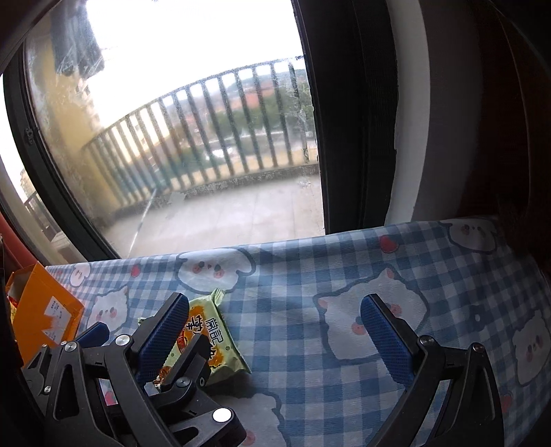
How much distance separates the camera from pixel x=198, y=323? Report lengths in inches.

about 6.6 inches

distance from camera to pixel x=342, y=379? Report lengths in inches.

about 5.2 inches

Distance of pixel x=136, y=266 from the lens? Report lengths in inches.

about 10.6 inches

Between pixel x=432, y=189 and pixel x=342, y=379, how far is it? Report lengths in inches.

about 10.3 inches

